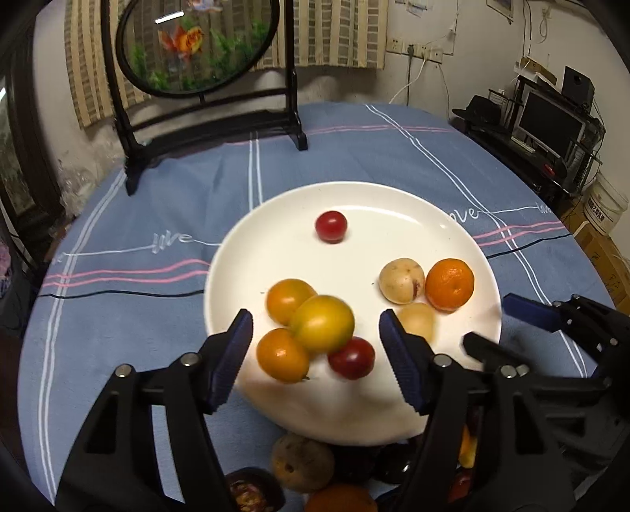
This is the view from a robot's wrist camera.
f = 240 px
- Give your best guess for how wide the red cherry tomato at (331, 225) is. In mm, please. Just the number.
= 31
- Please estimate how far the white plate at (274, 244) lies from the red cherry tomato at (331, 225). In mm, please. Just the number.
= 60
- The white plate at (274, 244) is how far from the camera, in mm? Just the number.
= 241
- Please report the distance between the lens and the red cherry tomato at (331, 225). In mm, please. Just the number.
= 232
